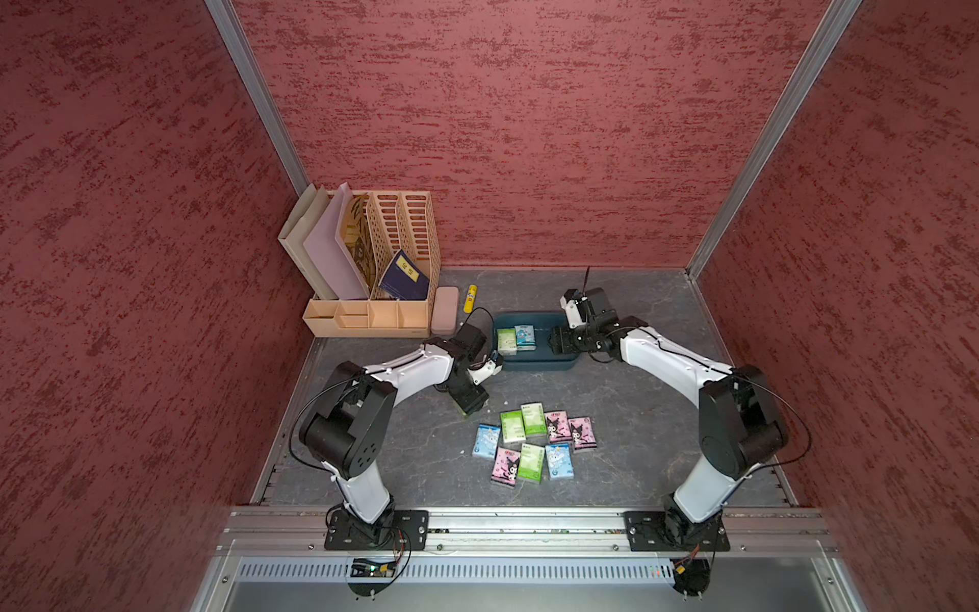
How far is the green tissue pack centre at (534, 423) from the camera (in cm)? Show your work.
True size ~ 9.7 cm
Opposite edges: (531, 402), (538, 444)
Size in pixels = sqrt((538 - 531)**2 + (444 - 402)**2) = 43 px
Focal length ~ 370 px
Distance = focal length * true size / size in pixels = 370 * 9.7 / 43 = 83.5 cm
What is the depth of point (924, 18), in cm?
59.5
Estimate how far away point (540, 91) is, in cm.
83.3
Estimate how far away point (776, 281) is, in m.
0.91
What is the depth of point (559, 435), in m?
0.86
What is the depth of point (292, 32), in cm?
75.6
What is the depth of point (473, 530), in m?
0.77
